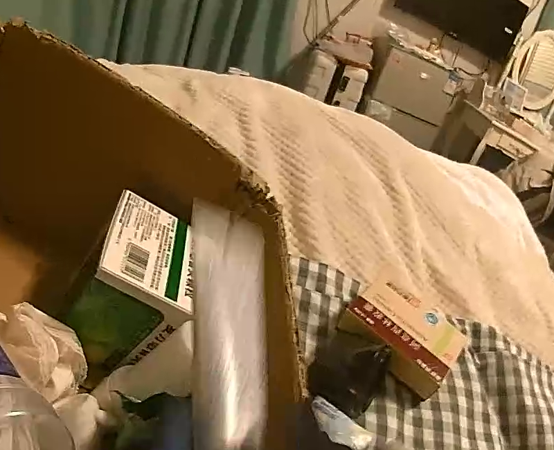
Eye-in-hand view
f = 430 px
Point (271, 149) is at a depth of 54 cm.
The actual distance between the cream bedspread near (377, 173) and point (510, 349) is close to 28 cm.
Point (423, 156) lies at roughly 66 cm from the camera.
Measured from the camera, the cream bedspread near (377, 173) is 56 cm away.
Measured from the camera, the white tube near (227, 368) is 11 cm away.
